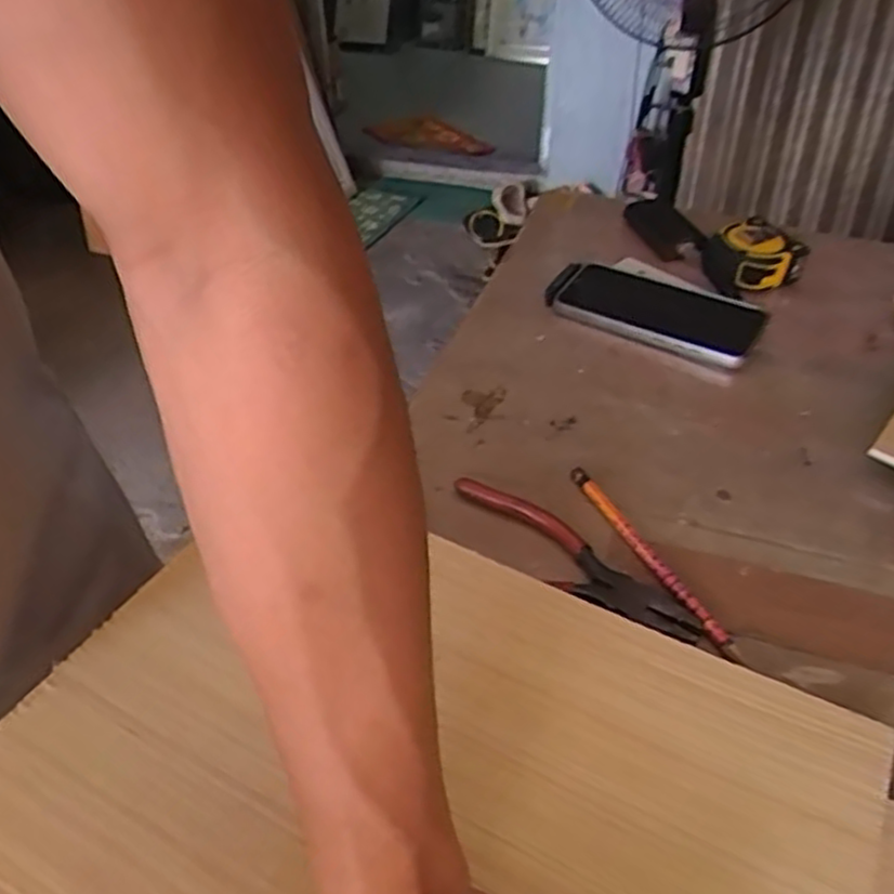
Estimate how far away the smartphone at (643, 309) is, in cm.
62.6
